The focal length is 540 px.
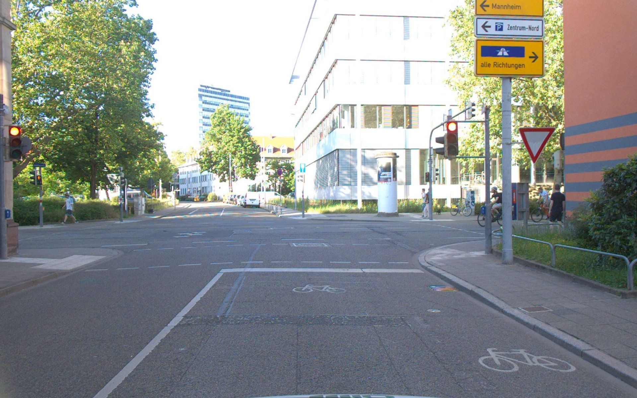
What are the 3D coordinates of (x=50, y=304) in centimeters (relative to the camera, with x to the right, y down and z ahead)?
(-420, 159, 823)

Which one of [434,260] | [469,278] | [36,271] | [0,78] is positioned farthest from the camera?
[0,78]

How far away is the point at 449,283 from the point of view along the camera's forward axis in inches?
392

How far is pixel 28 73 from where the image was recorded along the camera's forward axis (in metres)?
29.3

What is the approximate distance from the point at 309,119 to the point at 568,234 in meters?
61.7

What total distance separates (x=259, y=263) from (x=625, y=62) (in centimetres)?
1108

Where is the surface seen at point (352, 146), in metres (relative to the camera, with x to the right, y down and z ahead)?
(2.58, -4.12, 47.14)

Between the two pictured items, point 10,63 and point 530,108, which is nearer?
point 10,63

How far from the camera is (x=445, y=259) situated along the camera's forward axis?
12.9m

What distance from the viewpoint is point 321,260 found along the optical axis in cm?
1284

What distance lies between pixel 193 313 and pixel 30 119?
3046 cm

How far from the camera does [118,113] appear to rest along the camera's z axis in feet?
121

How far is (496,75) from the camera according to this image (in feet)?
36.8

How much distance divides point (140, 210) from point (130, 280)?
3623cm

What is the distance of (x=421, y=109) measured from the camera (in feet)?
158

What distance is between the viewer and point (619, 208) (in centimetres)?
910

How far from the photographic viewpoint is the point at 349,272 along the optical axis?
11068mm

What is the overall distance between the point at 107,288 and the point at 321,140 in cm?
5053

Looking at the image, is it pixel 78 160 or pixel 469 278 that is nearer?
pixel 469 278

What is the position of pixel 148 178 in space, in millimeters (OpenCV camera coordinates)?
(-18948, -1780, 57942)

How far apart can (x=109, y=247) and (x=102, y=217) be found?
20.3m

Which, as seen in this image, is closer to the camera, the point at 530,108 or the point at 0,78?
the point at 0,78

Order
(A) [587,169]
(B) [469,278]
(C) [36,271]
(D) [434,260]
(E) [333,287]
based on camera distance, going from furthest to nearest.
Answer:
1. (A) [587,169]
2. (D) [434,260]
3. (C) [36,271]
4. (B) [469,278]
5. (E) [333,287]
